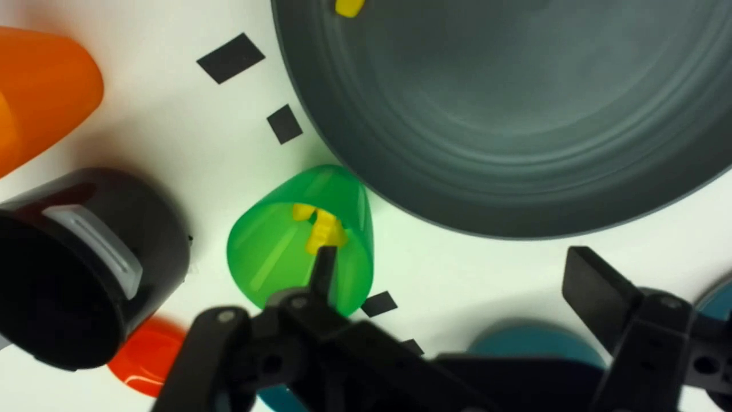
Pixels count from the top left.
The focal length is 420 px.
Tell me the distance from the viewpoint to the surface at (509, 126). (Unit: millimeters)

243mm, roughly.

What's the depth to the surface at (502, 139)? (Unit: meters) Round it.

It's roughly 0.25m from the lens.

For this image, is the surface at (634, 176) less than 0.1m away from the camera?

no

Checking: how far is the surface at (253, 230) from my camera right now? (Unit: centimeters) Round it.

I'd estimate 24cm.

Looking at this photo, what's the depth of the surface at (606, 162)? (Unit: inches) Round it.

9in from the camera.

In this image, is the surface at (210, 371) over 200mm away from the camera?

no

